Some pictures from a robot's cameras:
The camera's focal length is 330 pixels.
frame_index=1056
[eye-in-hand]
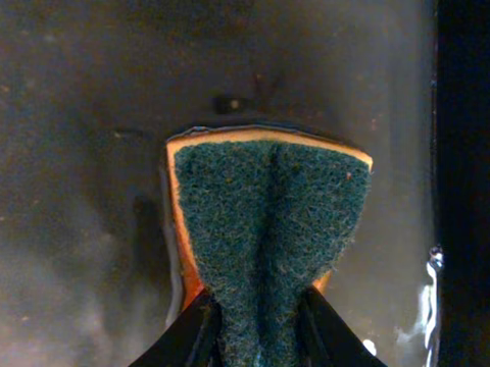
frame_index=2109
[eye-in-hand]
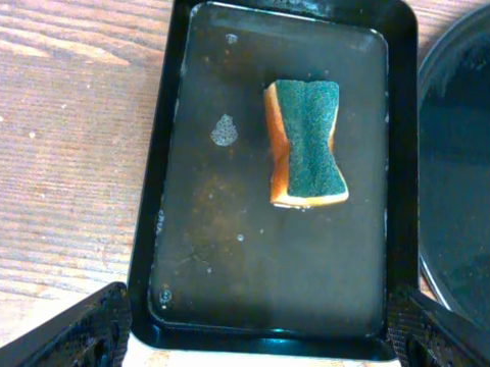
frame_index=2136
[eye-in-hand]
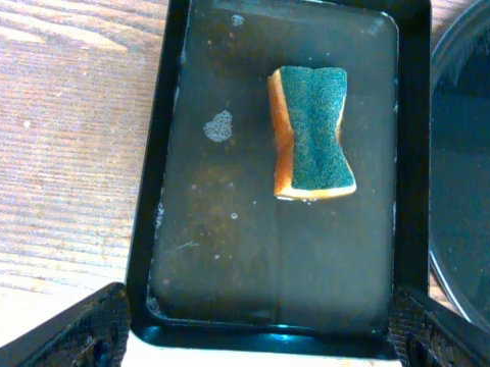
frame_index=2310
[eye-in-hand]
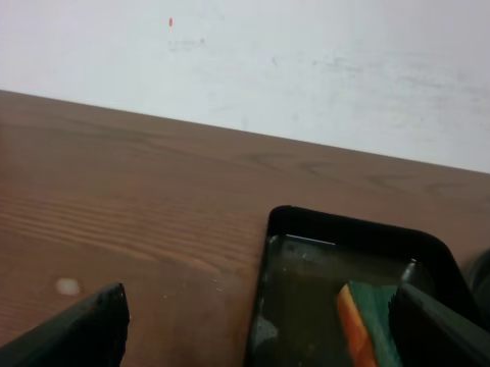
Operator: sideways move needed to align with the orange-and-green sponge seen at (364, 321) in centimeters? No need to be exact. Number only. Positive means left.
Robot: -8
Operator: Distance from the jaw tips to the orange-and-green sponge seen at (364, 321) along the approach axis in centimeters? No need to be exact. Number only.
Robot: 11
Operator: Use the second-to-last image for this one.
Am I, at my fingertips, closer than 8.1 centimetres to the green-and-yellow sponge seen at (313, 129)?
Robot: no
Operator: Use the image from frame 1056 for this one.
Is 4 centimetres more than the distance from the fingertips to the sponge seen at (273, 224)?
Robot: yes
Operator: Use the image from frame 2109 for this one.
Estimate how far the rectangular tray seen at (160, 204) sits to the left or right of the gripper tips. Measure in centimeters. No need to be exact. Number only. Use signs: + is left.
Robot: 7
